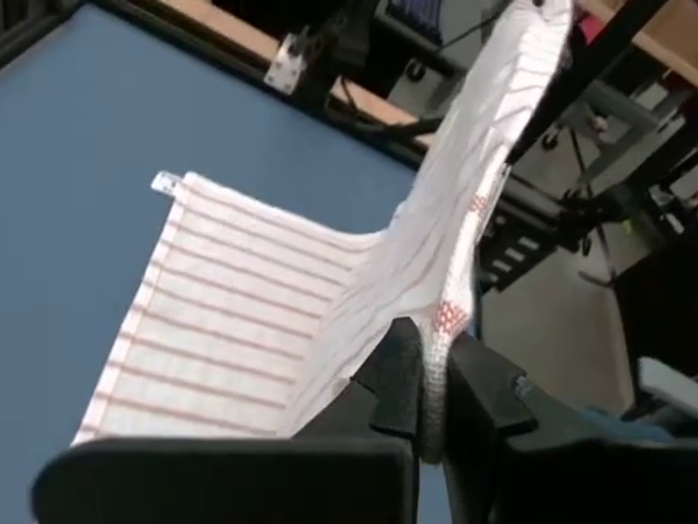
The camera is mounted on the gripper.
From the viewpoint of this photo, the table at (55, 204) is 576 millimetres away.
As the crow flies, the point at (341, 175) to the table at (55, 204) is 442 millimetres.
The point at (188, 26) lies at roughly 895 millimetres from the camera.
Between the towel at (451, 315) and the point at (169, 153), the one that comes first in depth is the towel at (451, 315).
